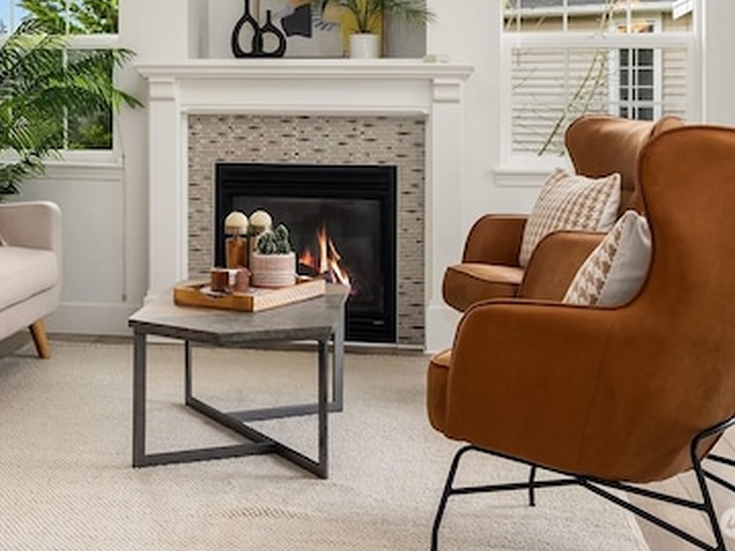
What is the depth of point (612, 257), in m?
2.396
